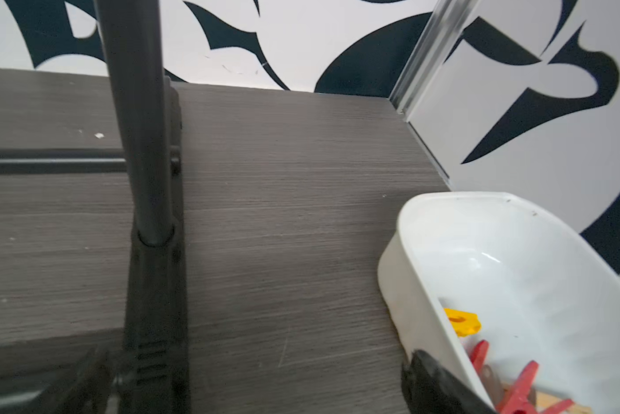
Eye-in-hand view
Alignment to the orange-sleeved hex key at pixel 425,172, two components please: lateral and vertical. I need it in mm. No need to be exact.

I don't see the orange-sleeved hex key anywhere in the frame.

Let me know the depth of the clothespins at pixel 520,399. I need it in mm. No need to be exact.

Approximately 198 mm

